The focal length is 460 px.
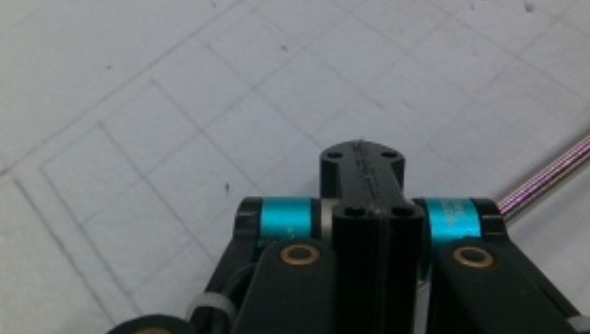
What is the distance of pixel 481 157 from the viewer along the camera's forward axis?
11.5cm

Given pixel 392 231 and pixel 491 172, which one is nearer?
pixel 392 231

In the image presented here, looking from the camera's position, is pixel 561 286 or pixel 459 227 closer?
pixel 459 227

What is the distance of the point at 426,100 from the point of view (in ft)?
0.409

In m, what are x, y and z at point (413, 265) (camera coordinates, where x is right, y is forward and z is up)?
(0.019, 0.073, -0.016)

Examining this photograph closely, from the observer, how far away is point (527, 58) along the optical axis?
0.127 meters

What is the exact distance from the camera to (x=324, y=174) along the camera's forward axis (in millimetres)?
93

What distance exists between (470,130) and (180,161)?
0.078m

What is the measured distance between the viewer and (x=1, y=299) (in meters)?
0.114

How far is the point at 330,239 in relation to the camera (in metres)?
0.077

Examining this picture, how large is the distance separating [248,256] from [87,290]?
56 mm

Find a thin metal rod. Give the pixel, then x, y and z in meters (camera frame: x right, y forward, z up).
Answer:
[584,144], at (0.073, 0.111, 0.006)

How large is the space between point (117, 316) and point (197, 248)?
2.3 centimetres

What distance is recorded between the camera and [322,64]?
135 millimetres

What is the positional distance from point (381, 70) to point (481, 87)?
2.8 cm

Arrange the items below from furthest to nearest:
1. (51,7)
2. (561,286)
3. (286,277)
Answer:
(51,7) → (561,286) → (286,277)

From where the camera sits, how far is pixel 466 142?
11.7cm

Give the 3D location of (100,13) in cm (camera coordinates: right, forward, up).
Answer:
(-6.5, 15.5, 5.2)
